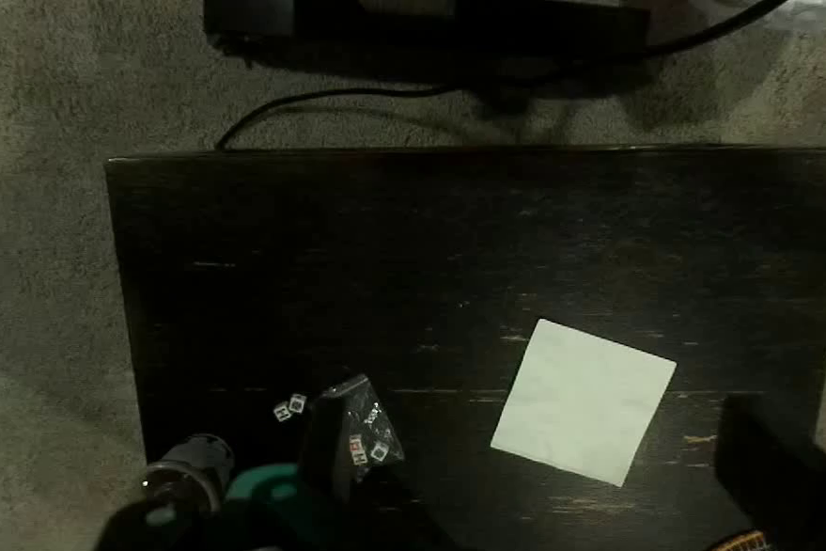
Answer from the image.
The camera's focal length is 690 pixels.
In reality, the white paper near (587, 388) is 0.160 m wide.
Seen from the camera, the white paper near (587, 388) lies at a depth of 0.785 m.
